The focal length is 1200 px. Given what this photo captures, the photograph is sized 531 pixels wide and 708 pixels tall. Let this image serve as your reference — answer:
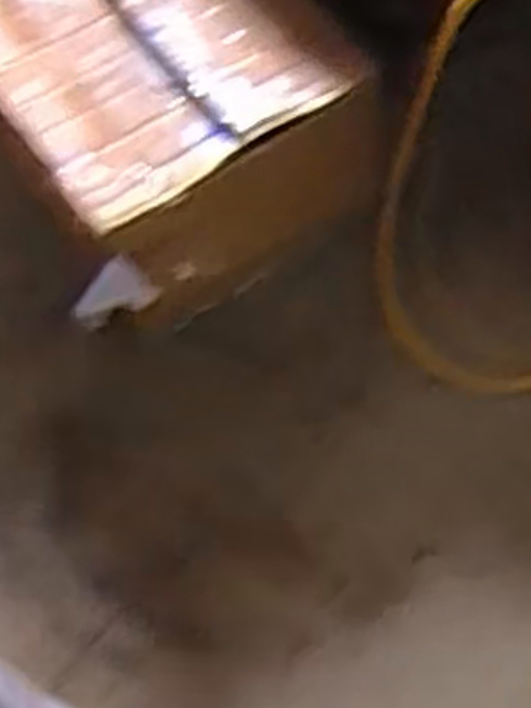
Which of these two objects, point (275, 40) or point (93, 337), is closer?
point (275, 40)

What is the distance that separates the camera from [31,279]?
69.24 inches

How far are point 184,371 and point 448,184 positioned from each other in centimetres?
46.0

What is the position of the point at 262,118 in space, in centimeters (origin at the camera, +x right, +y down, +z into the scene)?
(-0.2, -28.1, 144.2)

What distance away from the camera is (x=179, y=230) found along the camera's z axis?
68.79 inches

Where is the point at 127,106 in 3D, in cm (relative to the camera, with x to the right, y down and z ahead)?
(-16.5, -30.0, 148.0)

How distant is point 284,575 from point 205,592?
0.10 metres

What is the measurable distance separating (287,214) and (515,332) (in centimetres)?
37.2

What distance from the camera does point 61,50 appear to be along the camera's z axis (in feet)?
5.02

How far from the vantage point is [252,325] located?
167.5 cm

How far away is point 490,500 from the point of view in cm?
157.5

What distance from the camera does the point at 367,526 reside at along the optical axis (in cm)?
154.7

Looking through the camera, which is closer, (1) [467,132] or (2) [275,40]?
(2) [275,40]

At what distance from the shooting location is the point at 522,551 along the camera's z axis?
60.74 inches

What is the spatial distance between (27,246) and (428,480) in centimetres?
66.5

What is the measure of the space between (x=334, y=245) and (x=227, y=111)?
33.1 centimetres

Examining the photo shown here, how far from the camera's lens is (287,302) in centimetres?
168.5

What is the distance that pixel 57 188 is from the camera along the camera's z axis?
1.45 metres

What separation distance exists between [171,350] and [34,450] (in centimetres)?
22.5

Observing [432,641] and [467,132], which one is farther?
[467,132]

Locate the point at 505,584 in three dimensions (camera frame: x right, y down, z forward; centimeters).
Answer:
(30.8, 29.7, 152.8)
